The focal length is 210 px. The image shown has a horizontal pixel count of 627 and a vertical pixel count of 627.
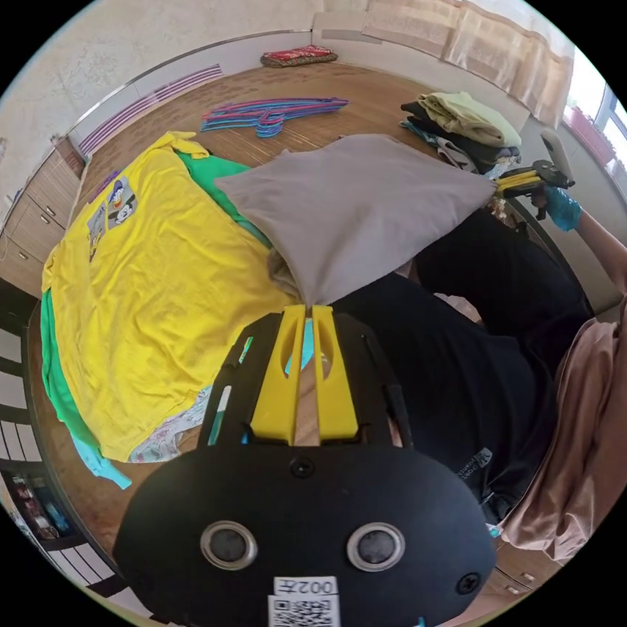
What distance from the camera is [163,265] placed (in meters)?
0.284

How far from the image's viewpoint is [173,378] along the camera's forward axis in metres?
0.255

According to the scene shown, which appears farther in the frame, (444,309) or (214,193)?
(214,193)

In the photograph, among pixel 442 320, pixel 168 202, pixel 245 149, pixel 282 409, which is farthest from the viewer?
pixel 245 149

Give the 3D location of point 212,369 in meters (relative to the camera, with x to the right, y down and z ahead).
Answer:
(-0.135, 0.076, 0.255)

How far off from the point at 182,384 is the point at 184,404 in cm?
4.1

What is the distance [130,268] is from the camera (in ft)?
0.915

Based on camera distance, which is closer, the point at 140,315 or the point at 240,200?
the point at 140,315

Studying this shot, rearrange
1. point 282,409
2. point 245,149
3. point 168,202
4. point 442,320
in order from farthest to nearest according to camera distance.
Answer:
point 245,149
point 168,202
point 442,320
point 282,409

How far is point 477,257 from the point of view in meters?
0.308

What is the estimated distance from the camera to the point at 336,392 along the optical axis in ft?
0.242

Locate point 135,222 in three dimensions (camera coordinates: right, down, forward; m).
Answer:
(-0.367, -0.183, 0.304)

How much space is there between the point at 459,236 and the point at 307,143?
0.429 m

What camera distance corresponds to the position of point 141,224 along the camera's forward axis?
304mm

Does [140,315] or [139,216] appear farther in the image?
[139,216]

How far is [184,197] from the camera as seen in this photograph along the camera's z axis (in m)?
0.295

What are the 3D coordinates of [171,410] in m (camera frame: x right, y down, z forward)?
(-0.232, 0.160, 0.271)

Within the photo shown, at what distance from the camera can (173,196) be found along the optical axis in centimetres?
29.5

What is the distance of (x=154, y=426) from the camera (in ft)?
0.879

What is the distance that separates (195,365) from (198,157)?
46.0 cm

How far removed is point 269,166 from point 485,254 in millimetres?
448

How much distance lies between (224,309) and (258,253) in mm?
90

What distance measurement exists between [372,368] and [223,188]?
0.393 m
